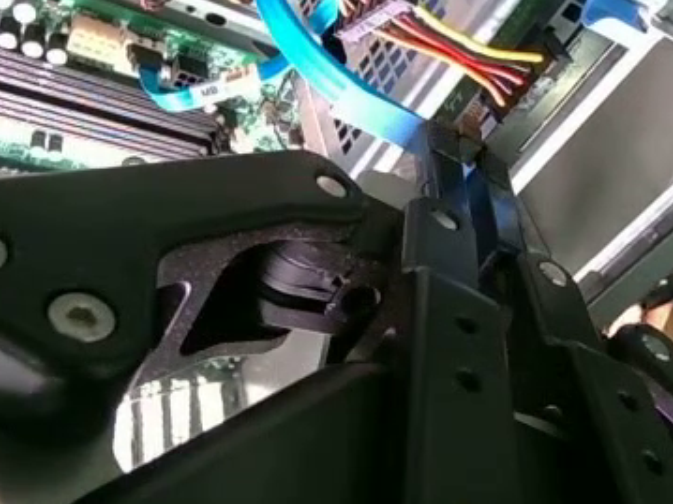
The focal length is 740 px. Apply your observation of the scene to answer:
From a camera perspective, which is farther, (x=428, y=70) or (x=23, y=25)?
(x=23, y=25)

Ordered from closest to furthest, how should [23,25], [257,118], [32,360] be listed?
[32,360] < [23,25] < [257,118]

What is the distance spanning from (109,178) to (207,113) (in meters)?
0.25

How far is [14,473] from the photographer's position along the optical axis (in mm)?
72

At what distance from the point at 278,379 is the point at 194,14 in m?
0.24

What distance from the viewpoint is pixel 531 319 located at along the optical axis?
0.368 feet

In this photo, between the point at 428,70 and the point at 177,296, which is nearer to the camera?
the point at 177,296

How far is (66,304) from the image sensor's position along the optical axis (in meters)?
0.08

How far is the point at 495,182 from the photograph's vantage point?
0.15 meters

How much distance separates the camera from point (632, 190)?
24.3 cm

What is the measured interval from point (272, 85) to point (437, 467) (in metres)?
0.29

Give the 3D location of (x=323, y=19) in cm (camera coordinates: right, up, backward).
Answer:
(-0.4, 8.0, -25.2)

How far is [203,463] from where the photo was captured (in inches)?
2.79

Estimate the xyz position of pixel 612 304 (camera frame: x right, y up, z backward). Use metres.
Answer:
(0.093, -0.018, -0.244)

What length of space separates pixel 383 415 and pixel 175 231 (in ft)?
0.11

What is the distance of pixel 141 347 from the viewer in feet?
0.25

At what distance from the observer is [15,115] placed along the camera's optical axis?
32.3 centimetres

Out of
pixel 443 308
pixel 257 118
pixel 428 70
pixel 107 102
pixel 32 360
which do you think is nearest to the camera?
pixel 32 360

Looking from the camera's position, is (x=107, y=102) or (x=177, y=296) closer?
(x=177, y=296)

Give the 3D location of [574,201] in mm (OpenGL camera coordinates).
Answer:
(90, 19, -272)

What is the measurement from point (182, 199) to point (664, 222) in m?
0.17

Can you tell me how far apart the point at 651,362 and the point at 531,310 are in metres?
0.02

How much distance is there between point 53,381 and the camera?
0.07 metres
